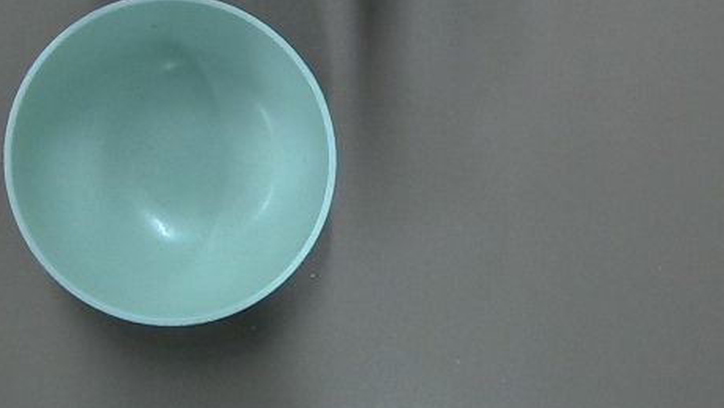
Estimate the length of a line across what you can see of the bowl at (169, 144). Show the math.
Physical span: about 13.4 cm
Edge pixels: (3, 159), (334, 159)
Span in pixels = 334 - 3 = 331 px
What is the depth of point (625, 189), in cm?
35.6
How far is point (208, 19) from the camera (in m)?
0.31
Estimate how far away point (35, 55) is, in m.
0.35
